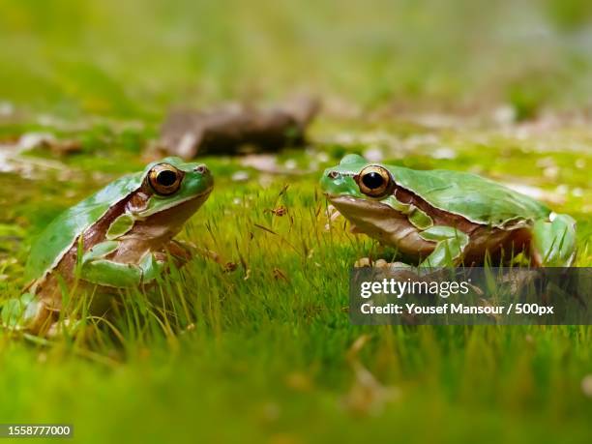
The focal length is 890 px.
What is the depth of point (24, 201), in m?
0.184
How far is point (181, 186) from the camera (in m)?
0.142
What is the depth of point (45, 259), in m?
0.145
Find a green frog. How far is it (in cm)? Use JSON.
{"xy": [446, 215], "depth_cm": 14.0}
